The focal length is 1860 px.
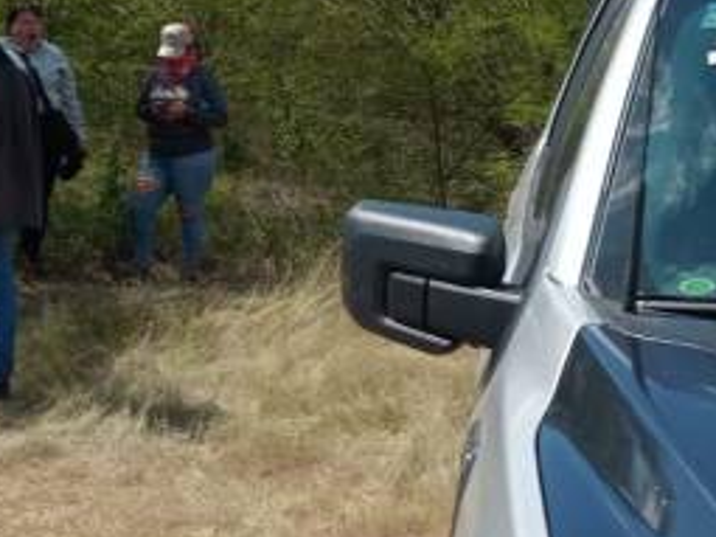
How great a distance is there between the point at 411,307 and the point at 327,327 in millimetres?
5945

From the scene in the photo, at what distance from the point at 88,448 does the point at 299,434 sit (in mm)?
828

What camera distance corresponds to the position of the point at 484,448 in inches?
100

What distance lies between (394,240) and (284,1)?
888 centimetres

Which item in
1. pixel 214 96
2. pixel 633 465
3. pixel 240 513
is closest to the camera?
pixel 633 465

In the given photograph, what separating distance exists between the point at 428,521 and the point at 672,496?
14.0 ft

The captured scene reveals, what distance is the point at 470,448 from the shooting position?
9.45 feet

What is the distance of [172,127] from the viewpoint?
403 inches

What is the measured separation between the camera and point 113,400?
7561 millimetres

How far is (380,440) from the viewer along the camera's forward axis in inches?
280

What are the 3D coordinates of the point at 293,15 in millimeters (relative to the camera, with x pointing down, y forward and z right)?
(-1564, 11672, -401)

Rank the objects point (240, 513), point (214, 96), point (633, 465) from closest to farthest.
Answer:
point (633, 465)
point (240, 513)
point (214, 96)

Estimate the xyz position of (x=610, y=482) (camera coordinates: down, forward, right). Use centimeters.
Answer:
(23, 200, 27)

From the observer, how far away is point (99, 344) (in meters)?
8.62

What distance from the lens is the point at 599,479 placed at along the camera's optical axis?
2.01 m

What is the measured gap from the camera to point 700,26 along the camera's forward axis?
10.1 feet

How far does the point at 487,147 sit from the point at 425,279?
29.1 feet

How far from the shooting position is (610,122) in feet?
9.78

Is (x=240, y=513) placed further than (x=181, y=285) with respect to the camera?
No

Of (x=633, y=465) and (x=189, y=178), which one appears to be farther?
(x=189, y=178)

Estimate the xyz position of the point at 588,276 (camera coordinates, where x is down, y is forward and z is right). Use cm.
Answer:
(1, 269, 33)

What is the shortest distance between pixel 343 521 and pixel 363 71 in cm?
609

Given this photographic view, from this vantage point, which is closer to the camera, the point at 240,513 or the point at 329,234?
the point at 240,513
